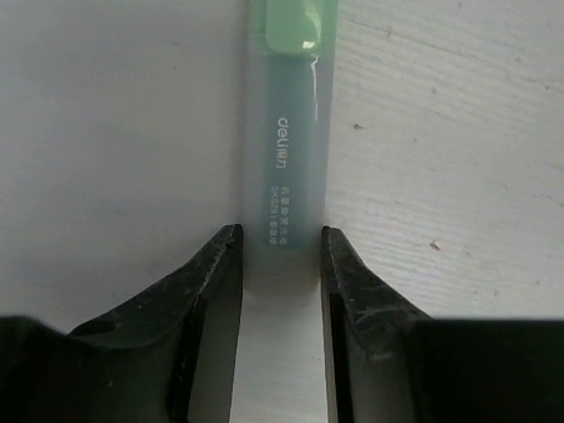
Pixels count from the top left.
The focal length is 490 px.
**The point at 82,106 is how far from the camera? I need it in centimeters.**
Depth: 13.9 cm.

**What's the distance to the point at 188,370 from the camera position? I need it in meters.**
Roughly 0.076 m from the viewpoint.

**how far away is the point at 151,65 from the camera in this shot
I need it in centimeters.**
13.7 cm from the camera.

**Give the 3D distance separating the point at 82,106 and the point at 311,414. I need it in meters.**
Somewhere around 0.125 m.

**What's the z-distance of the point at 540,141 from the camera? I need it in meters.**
0.152 m, roughly.

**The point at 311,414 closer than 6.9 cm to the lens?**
no

